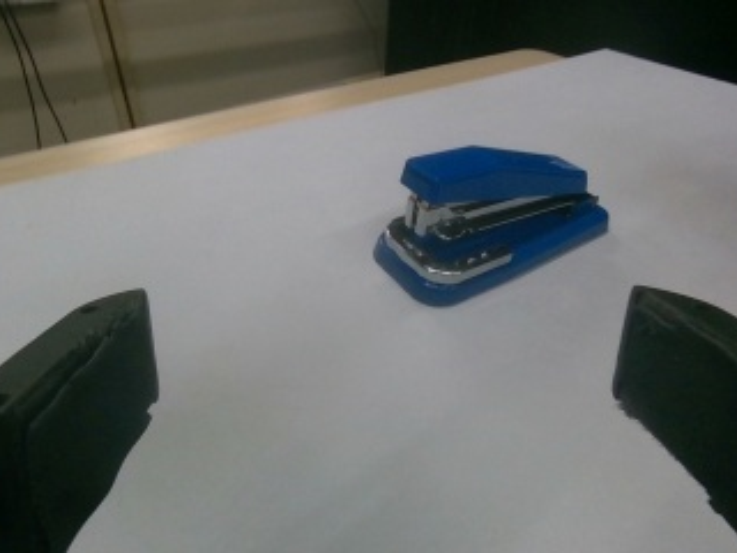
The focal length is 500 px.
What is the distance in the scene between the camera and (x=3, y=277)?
23.6 centimetres

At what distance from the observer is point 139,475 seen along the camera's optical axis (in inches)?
6.47

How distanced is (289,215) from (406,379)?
133mm

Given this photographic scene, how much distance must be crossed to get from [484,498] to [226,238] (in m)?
0.183

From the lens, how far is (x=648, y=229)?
300mm

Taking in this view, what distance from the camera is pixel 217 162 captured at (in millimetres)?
339

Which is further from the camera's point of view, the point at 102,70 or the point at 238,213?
the point at 102,70

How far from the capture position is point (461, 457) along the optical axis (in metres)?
0.179

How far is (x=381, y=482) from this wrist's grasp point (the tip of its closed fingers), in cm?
8.4

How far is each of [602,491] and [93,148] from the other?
41.7 cm

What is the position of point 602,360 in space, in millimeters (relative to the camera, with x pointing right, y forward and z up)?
(98, 218, -36)

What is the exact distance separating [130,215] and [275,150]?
0.115 metres

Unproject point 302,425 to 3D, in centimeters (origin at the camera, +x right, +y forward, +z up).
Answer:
(-2.5, 18.4, -5.5)

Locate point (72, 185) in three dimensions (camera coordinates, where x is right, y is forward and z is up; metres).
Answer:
(-0.189, 0.306, 0.058)

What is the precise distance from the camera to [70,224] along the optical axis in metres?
0.273

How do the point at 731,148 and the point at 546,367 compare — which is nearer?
the point at 546,367

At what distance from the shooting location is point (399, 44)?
1.406 meters

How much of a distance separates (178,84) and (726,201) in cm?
141.1

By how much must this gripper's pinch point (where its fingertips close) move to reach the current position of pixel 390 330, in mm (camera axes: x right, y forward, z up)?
(8, 111, -17)

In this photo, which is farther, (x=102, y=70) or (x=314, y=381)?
(x=102, y=70)

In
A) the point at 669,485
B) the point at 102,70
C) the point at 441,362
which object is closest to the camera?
the point at 669,485

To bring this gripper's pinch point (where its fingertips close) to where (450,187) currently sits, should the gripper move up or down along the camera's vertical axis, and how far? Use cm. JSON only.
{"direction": "up", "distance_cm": 4.6}

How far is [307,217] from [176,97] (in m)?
1.331

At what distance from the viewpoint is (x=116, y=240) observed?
0.869 feet

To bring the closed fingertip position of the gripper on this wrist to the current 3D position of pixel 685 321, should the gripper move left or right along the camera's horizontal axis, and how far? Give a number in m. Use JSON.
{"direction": "right", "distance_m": 0.047}

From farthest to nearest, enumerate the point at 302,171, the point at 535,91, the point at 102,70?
1. the point at 102,70
2. the point at 535,91
3. the point at 302,171

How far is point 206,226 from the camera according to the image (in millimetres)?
280
